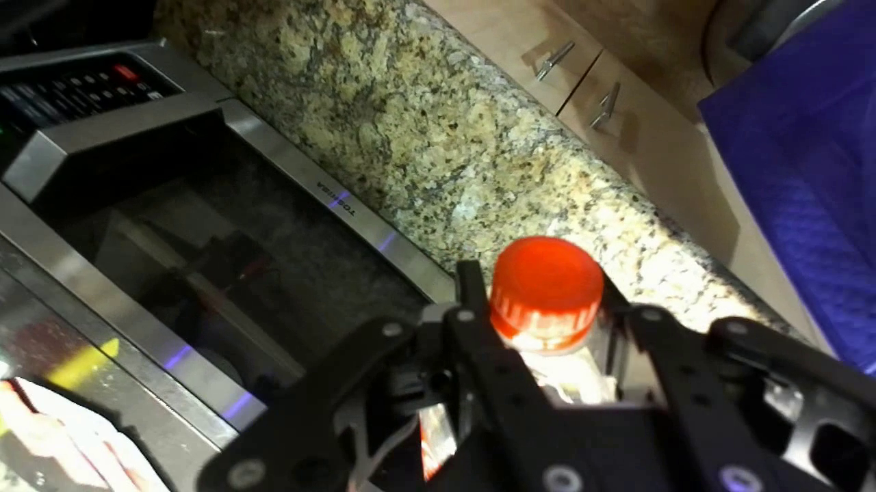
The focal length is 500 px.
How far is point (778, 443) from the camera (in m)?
0.112
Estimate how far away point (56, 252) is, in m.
0.318
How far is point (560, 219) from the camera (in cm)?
48.3
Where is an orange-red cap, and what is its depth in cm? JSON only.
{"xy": [545, 296], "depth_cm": 13.9}
